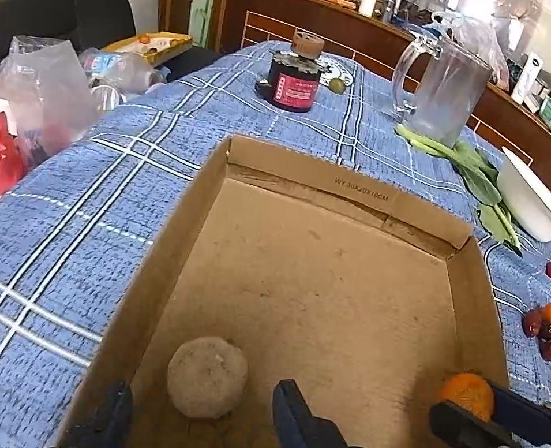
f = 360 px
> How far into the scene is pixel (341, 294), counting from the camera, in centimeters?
The camera is 21.6 cm from pixel (341, 294).
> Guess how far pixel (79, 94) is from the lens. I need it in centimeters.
The depth is 60.6 cm.
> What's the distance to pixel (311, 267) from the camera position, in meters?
Around 0.224 m.
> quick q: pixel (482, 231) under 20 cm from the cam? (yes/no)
No.
